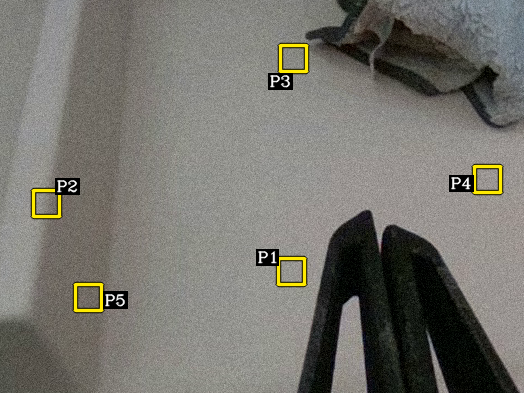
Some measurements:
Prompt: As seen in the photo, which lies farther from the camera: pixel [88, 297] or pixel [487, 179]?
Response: pixel [487, 179]

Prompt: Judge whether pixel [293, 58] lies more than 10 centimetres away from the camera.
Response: yep

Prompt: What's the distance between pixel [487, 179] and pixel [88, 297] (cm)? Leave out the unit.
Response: 16.6

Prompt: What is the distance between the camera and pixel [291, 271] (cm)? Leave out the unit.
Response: 26.8

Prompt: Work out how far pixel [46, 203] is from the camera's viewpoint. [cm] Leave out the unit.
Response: 23.0

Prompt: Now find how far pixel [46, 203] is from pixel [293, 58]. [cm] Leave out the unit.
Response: 15.9

